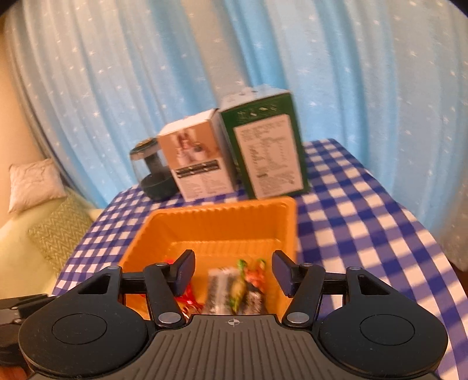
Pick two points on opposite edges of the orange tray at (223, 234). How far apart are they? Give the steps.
Physical size ≈ 16.0 cm
Edge pixels: (200, 302), (220, 203)
Apparent size = √((220 - 200)² + (302 - 203)²) = 101 px
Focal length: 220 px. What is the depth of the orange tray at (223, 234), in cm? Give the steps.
Depth = focal length · physical size / apparent size = 220 · 16.0 / 101 = 34.9 cm
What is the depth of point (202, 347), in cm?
4.5
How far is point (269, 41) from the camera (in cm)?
52.9
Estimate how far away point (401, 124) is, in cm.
51.1
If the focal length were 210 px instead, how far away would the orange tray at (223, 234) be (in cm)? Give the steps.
Depth = focal length · physical size / apparent size = 210 · 16.0 / 101 = 33.3 cm
